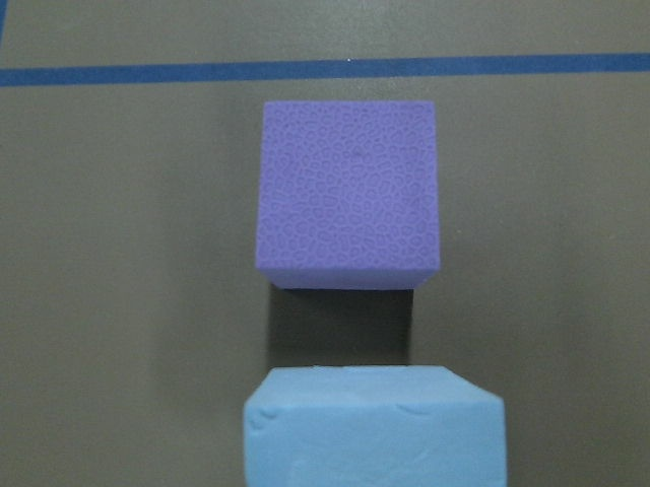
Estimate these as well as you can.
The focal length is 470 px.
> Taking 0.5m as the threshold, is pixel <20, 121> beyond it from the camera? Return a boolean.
False
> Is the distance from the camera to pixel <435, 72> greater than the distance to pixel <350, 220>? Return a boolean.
True
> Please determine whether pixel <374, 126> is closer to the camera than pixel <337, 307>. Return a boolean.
True
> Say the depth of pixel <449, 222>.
Roughly 0.216m from the viewpoint.
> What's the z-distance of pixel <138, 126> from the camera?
The depth is 0.230m.
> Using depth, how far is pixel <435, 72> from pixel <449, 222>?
It comes to 0.076m.
